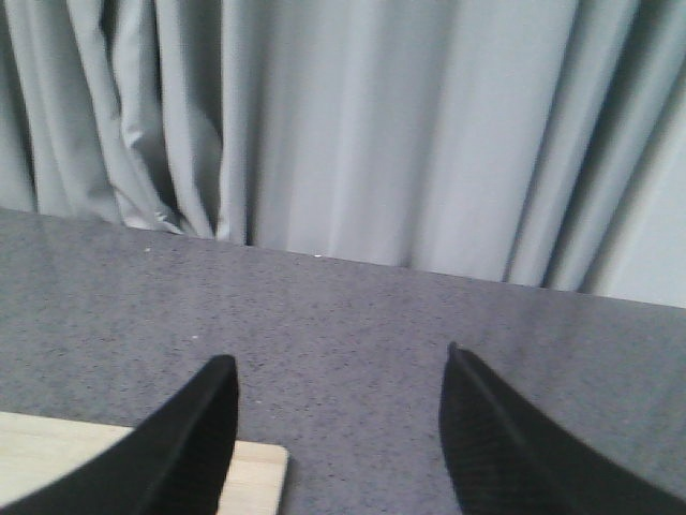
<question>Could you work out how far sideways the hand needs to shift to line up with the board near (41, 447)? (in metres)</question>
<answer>0.221 m left</answer>
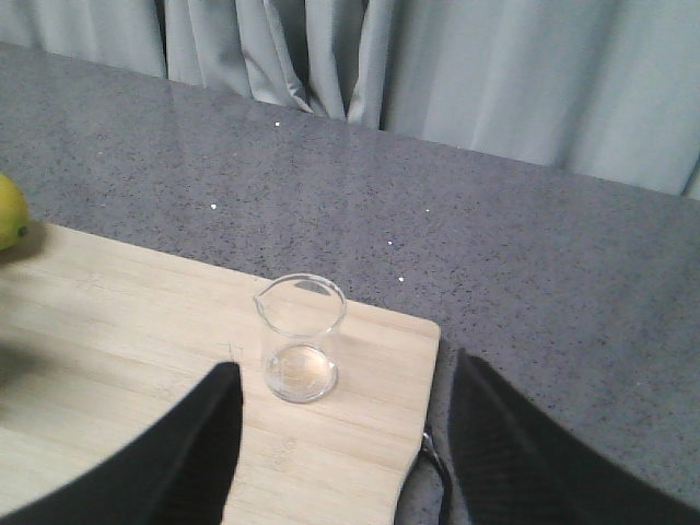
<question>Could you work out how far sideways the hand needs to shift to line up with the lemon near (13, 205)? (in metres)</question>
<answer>0.226 m left</answer>
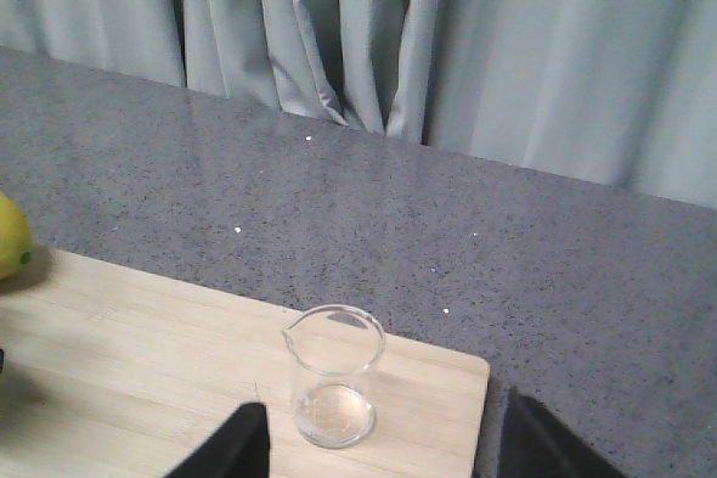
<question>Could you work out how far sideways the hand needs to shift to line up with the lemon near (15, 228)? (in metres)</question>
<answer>0.226 m left</answer>
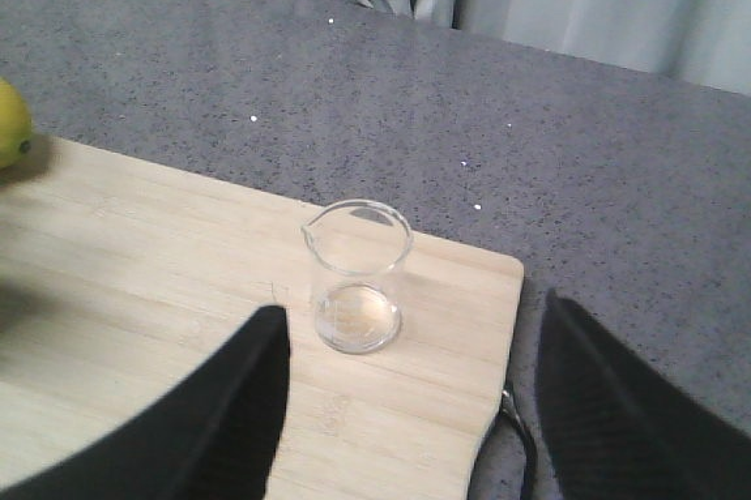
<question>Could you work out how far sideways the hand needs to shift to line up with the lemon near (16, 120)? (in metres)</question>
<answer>0.226 m left</answer>
